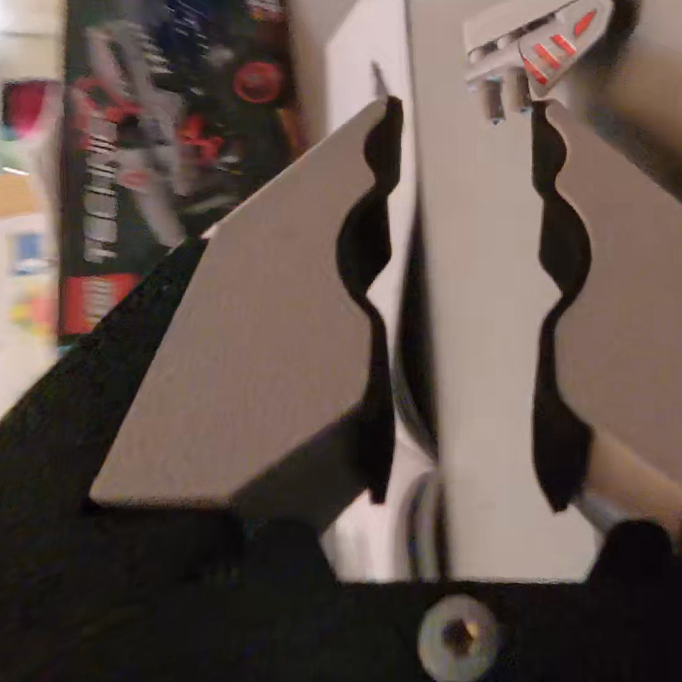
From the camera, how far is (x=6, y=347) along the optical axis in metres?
0.540

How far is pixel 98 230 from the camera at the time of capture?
0.394 meters

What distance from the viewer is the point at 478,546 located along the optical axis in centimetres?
22.6

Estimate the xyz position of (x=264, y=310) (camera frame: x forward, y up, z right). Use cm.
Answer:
(8.8, 0.5, -0.9)

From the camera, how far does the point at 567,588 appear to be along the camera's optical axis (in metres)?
0.057

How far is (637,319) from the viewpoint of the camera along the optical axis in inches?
3.13

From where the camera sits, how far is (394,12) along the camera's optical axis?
0.795 feet

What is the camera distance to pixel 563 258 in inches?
3.88

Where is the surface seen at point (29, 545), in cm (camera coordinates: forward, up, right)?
(7.2, -1.6, -2.6)

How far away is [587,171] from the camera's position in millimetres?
101

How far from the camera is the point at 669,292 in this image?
81mm
